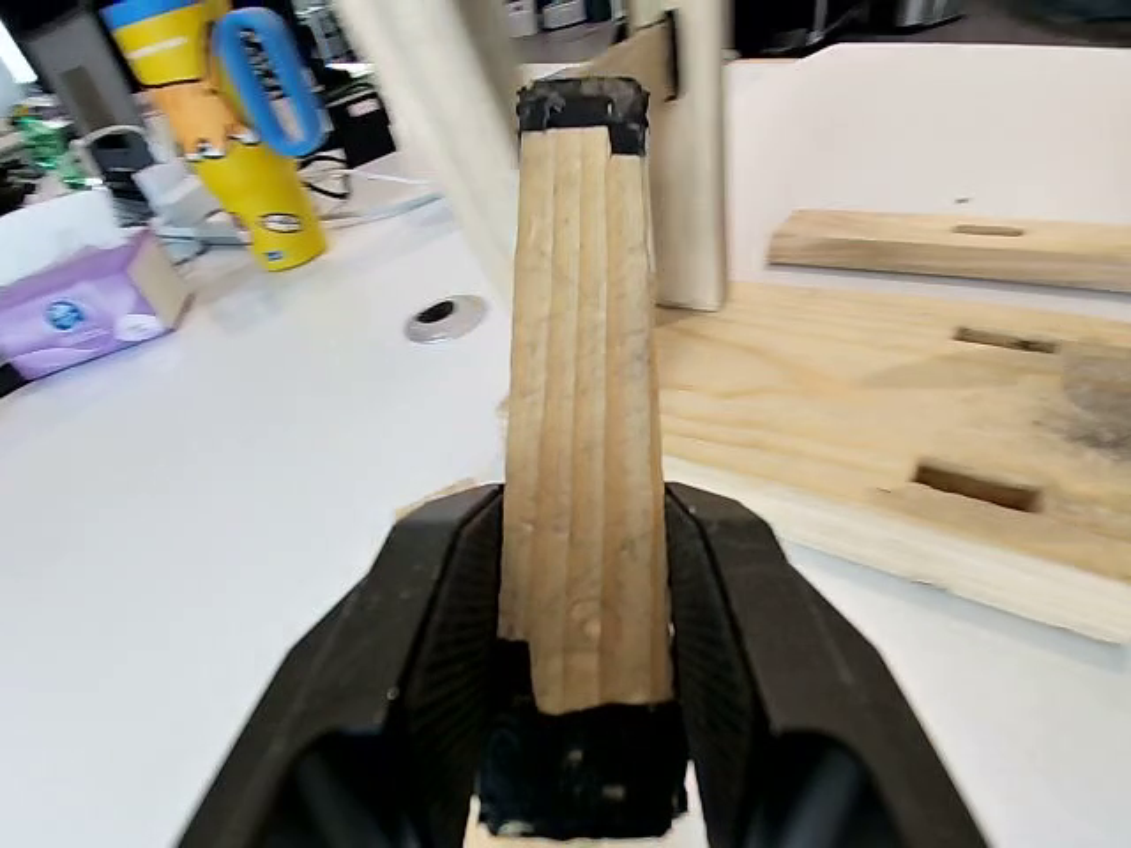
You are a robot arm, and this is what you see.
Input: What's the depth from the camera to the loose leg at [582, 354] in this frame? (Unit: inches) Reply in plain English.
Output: The depth of the loose leg at [582, 354] is 4.0 in.
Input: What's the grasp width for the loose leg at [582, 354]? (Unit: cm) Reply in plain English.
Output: The physical width of the loose leg at [582, 354] comes out to 2.7 cm.
